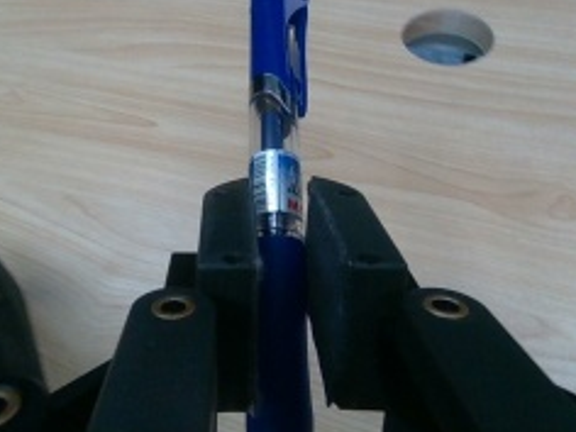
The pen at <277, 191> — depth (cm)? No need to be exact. 11
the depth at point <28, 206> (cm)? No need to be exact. 26
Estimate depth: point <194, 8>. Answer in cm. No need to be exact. 35
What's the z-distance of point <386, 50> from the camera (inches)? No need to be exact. 12
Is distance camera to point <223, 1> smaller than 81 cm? Yes.
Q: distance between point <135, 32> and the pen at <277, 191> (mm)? 272
